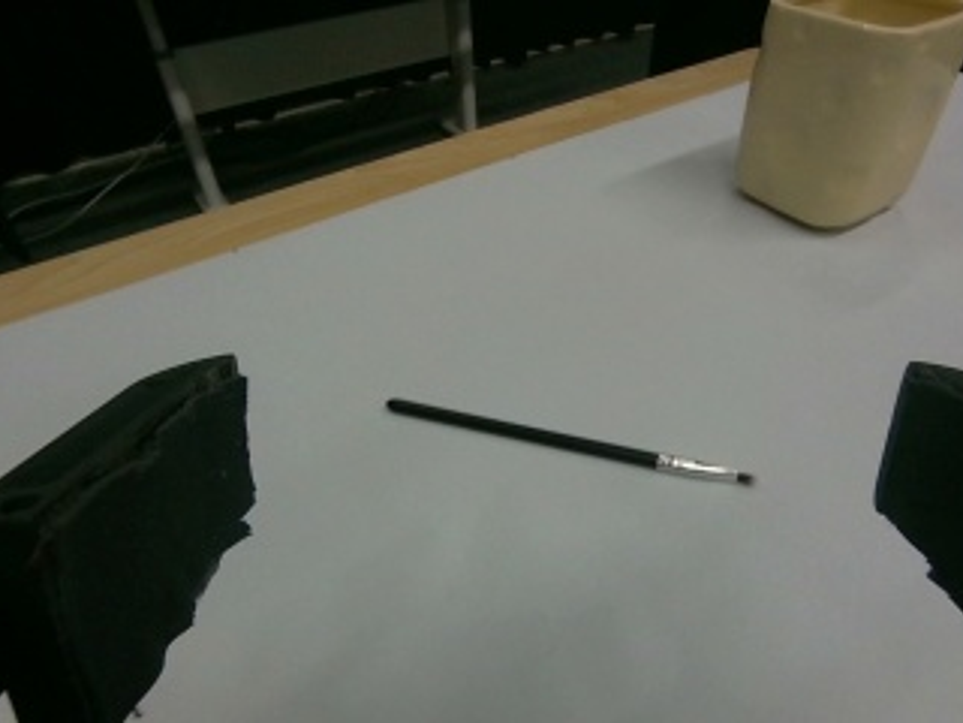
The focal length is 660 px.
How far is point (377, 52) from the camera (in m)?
1.694
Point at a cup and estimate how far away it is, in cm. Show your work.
Location: (859, 64)
Edge pixels: (754, 82), (933, 123)
Apparent span = √((933 - 754)² + (123 - 82)²) = 184 px
Actual span ≈ 9.5 cm
Distance = focal length · actual span / apparent span = 660 · 9.5 / 184 = 34.1 cm
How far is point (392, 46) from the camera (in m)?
1.702
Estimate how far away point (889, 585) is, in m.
0.215
